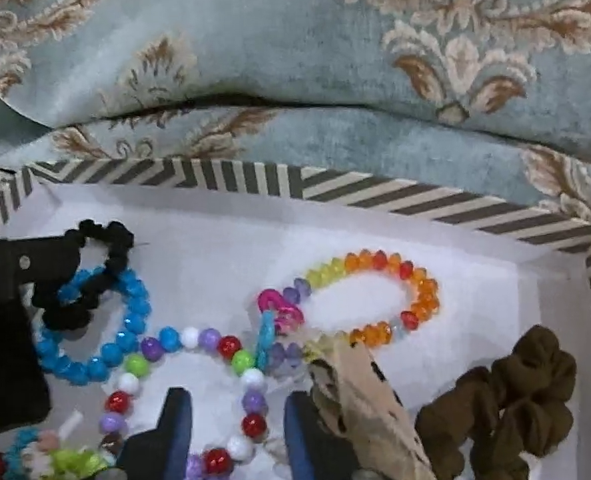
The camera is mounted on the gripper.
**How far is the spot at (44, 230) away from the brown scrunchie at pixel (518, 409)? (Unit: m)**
0.269 meters.

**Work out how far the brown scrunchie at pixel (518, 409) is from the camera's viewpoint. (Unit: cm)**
11.5 centimeters.

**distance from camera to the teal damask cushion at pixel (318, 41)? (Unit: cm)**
19.6 centimeters.

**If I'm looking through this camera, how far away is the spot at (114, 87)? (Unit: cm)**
23.3 centimeters.

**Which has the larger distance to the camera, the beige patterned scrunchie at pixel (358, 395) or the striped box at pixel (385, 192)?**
The striped box.

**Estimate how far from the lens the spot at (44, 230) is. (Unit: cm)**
22.5 centimeters.

